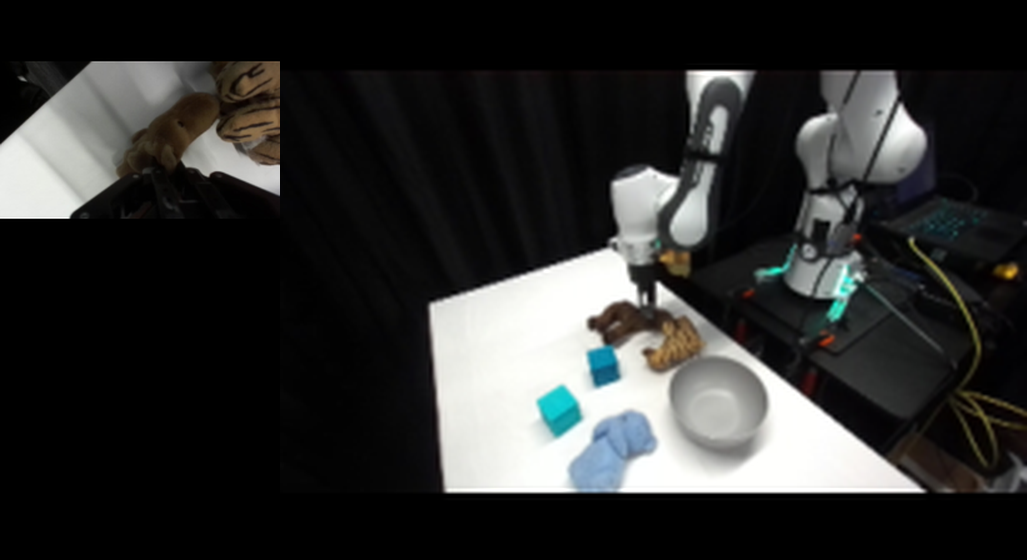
Going straight from the deer @ (169,140) to the spot at (41,146) covers one hundred fifty-one millimetres.
The actual distance between the spot at (93,136) and the spot at (98,120) is close to twenty millimetres.
Weighing the spot at (93,136) against the deer @ (169,140) for camera distance, the nearer is the deer @ (169,140).
The camera sees the spot at (156,124) at a depth of one hundred thirty-six millimetres.
The distance from the camera to the spot at (98,120) comes out to one hundred seventy-four millimetres.
The spot at (53,169) has a depth from the camera of one hundred eighty-six millimetres.
The camera sees the spot at (153,84) at a depth of one hundred sixty-five millimetres.
